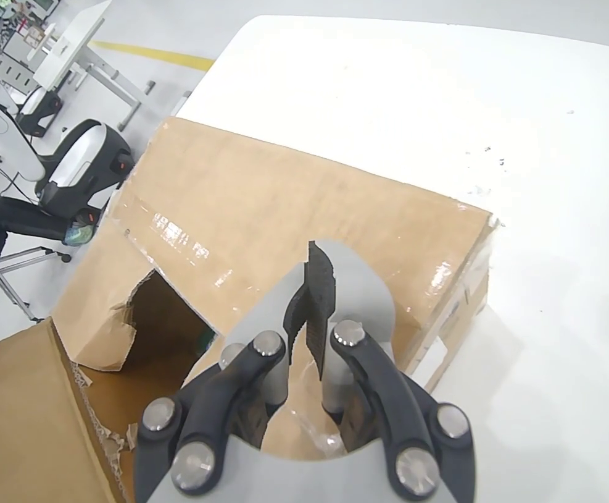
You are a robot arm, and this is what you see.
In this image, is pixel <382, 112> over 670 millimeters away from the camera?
No.

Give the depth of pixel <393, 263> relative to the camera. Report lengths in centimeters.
12.6 centimeters.

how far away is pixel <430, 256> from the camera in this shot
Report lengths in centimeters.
11.8 centimeters.

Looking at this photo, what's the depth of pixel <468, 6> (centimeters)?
112.8 centimeters.

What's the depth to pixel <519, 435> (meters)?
0.197 meters.

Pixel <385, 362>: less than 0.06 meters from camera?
No.

